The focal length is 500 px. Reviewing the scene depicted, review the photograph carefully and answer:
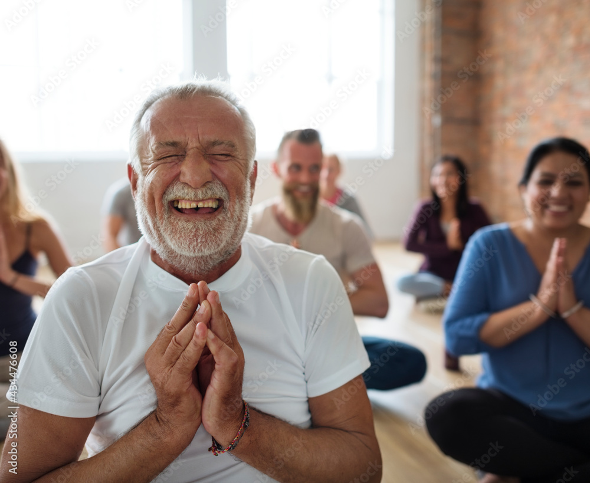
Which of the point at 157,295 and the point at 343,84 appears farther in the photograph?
the point at 343,84

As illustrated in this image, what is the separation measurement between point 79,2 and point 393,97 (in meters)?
4.68

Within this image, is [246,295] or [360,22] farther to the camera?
[360,22]

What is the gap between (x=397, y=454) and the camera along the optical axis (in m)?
2.12

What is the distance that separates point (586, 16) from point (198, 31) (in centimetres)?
460

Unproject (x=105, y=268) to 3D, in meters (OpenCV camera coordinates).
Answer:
(-0.45, 0.06, 1.18)

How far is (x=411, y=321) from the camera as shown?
13.1 feet

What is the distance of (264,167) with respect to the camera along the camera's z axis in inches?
292

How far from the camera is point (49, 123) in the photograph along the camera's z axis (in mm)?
6551

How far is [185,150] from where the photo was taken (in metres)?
1.17

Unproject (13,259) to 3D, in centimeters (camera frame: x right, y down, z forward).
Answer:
(-124, 8, 220)

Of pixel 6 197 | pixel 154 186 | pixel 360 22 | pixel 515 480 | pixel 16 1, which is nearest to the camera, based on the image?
pixel 154 186

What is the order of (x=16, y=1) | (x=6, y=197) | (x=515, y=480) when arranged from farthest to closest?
(x=16, y=1), (x=6, y=197), (x=515, y=480)

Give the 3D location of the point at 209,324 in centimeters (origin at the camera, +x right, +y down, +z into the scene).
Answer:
(-17, 16, 100)

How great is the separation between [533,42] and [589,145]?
5.65 feet

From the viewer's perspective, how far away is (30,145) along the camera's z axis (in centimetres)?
651

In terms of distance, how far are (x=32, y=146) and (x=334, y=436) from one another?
6.65 metres

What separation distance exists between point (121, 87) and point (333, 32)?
3.30m

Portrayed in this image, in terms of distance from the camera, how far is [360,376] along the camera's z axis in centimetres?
120

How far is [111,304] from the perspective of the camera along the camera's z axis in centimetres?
113

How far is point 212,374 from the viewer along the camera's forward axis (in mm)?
1008

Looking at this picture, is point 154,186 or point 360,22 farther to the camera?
point 360,22

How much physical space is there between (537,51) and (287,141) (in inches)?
218
